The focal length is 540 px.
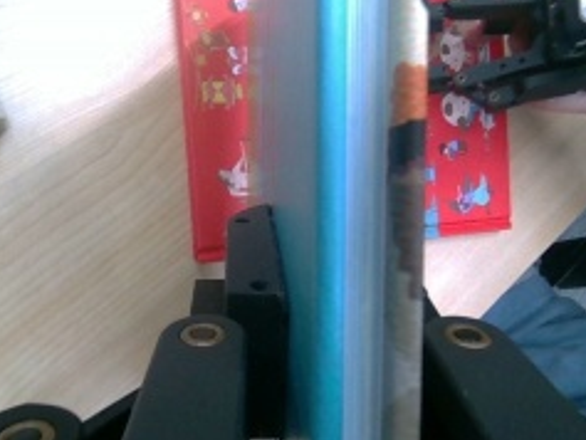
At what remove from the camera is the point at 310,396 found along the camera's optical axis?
0.066 metres

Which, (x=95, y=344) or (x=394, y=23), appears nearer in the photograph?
(x=394, y=23)

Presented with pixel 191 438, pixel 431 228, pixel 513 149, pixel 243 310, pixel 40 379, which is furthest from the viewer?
pixel 513 149

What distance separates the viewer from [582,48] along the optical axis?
0.305m

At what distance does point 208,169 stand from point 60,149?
0.082m

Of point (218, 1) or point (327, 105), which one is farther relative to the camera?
point (218, 1)

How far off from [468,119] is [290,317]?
1.147 ft

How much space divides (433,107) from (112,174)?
223 millimetres

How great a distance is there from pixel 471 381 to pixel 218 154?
0.261 metres

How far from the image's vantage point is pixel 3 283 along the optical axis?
268mm

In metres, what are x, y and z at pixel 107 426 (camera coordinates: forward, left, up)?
(0.069, 0.025, -0.028)

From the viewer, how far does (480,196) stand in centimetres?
40.4

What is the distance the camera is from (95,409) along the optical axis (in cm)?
28.9

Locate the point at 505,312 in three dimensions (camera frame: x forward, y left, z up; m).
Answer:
(0.452, -0.173, -0.077)

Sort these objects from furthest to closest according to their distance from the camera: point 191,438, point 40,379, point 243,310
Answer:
1. point 40,379
2. point 243,310
3. point 191,438

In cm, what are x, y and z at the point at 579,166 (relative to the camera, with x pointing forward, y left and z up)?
(46.5, -23.5, 4.3)

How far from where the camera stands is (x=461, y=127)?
0.395 metres

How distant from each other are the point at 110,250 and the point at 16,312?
0.059 metres

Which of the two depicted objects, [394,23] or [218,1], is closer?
[394,23]

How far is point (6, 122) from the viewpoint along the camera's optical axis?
27.0cm

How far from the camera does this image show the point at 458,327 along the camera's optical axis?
3.11 inches

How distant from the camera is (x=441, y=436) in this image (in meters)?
0.070

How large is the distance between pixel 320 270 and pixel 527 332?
43.9cm
